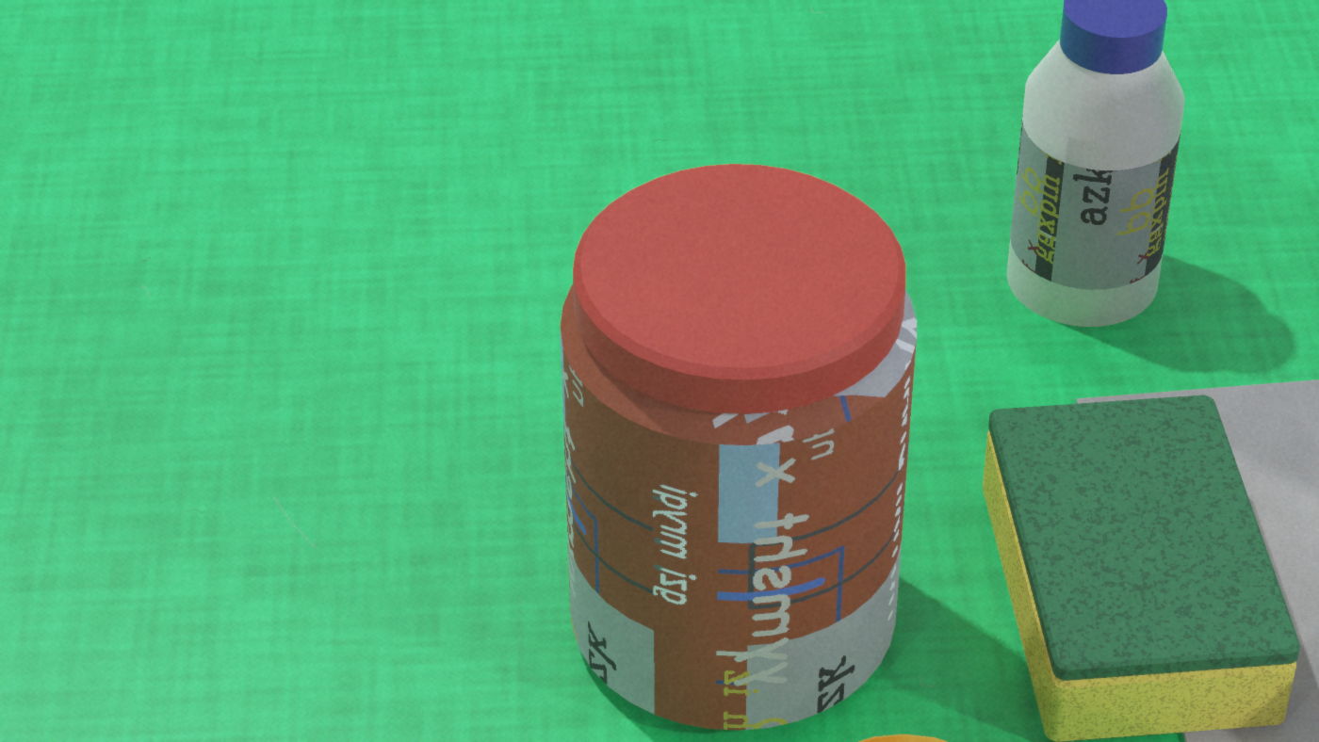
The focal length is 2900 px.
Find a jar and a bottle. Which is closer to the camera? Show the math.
Jar: at (736, 443), depth ≈ 69.3 cm
Bottle: at (1096, 166), depth ≈ 84.9 cm
Depths: 69.3 < 84.9
Closer: jar
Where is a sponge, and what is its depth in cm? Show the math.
Location: (1136, 569)
Edge pixels: (1011, 599), (1261, 535)
Size in the image = sqrt((1261 - 1011)^2 + (599 - 535)^2) = 258 px
Real size ≈ 6.9 cm
Distance = focal length * real size / size in the image = 2900 * 6.9 / 258 = 77.6 cm
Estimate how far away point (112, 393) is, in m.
0.87
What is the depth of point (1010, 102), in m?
0.98
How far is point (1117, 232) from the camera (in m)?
0.87
